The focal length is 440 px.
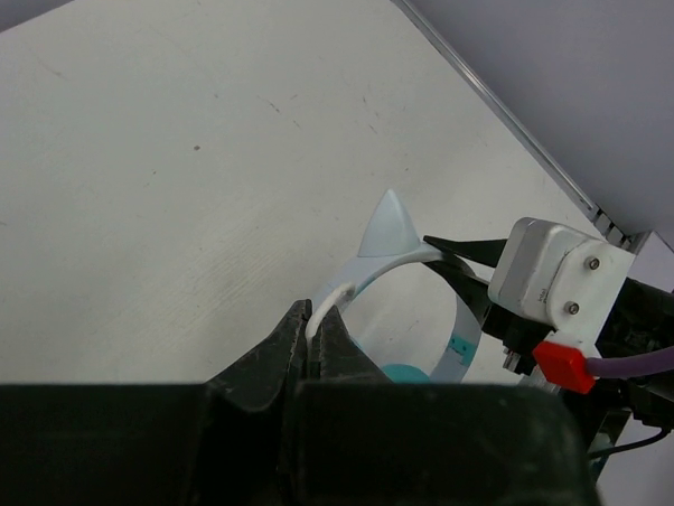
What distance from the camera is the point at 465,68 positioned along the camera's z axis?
0.694 meters

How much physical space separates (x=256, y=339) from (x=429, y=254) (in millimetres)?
233

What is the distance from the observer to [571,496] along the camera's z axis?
0.095 ft

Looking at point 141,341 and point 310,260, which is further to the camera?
point 310,260

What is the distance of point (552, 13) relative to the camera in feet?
1.964

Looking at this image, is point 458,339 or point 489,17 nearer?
point 458,339

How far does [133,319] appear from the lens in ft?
1.424

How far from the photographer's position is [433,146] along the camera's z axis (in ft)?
2.025

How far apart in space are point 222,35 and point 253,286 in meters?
0.321

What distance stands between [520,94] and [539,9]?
12.5 cm

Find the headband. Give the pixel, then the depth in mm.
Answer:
[458, 326], 396 mm

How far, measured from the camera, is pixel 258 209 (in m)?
0.508

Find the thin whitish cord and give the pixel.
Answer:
(331, 298)

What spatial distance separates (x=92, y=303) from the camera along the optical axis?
0.425 m

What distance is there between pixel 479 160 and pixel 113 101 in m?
0.480

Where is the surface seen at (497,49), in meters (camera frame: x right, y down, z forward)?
(0.245, -0.310, 0.675)

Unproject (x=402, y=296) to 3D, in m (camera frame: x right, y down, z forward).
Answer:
(0.080, 0.053, 0.540)

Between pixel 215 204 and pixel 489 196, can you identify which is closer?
pixel 215 204

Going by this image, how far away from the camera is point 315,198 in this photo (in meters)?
0.536
